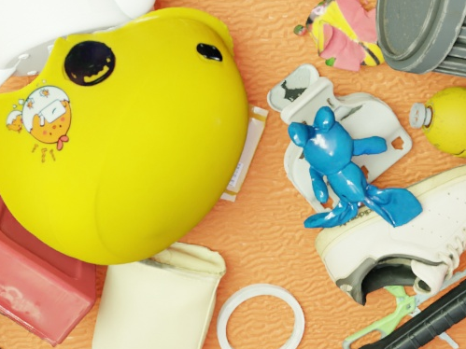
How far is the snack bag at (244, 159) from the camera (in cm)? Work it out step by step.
Edges: (261, 108), (229, 201)
Physical size ~ 9.8 cm
Apparent size = sqrt((261 - 229)**2 + (201 - 108)**2) = 98 px
Focal length ~ 860 px
Depth = focal length * physical size / apparent size = 860 * 9.8 / 98 = 86.0 cm
